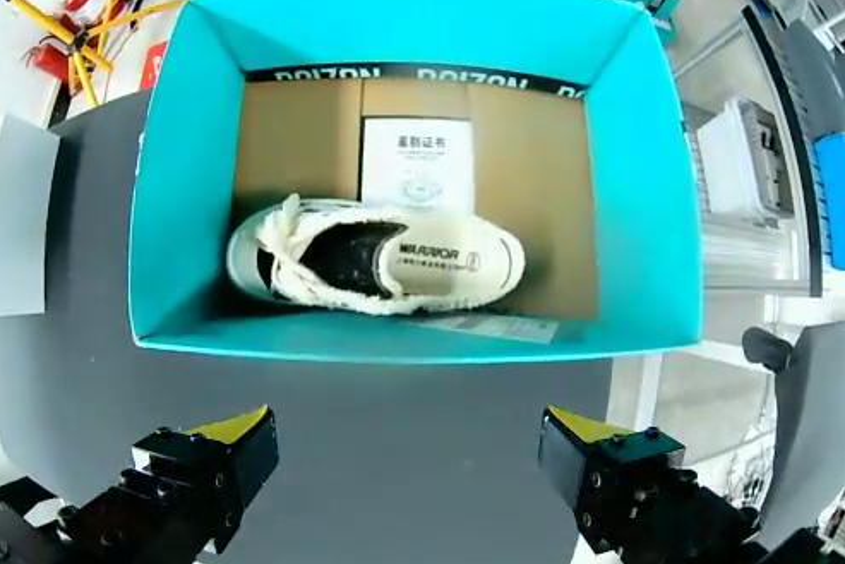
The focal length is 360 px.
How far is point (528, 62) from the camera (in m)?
0.295
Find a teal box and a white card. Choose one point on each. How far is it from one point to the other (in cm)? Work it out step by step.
Teal box: at (240, 31), depth: about 24.8 cm
White card: at (419, 160), depth: about 34.4 cm
Difference in the image plane: about 20.3 cm
Depth difference = 34.4 - 24.8 = 9.6 cm
Total distance = sqrt(difference in the image plane^2 + depth difference^2) = sqrt(20.3^2 + 9.6^2) = 22.5 cm
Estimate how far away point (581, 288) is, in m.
0.342
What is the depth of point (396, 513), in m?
0.352
